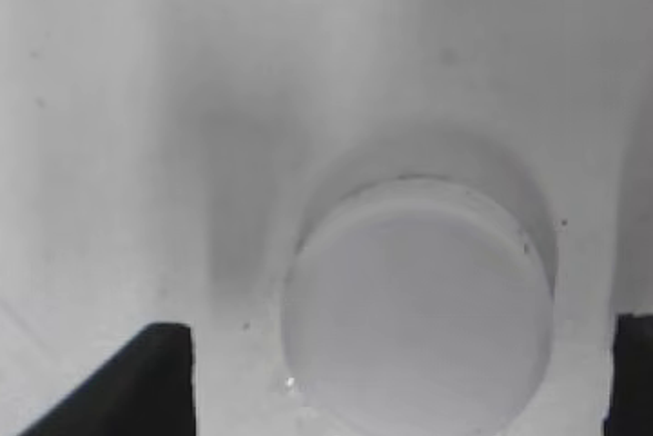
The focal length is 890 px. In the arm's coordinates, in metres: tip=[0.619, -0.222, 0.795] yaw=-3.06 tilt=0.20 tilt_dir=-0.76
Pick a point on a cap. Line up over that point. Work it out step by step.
Cap: at (414, 322)
Spot straight below the gripper: (410, 357)
Gap right in the picture ≈ 0.000 m
Gap up in the picture ≈ 0.006 m
Picture right, in the arm's axes = (cos(yaw), sin(yaw)) = (cos(-3.06), sin(-3.06)) = (-0.997, -0.082)
Picture up, in the arm's axes = (-sin(yaw), cos(yaw)) = (0.082, -0.997)
Move = gap right × picture right + gap up × picture up = 0.000 × (-0.997, -0.082) + 0.006 × (0.082, -0.997) = (0.000, -0.006) m
New position = tip + move = (0.619, -0.222) + (0.000, -0.006) = (0.619, -0.228) m
Distance to move = √(0.000² + (-0.006)²) = 0.006 m
Already lined up (within 0.02 m)? 0.006 < 0.02, so yes
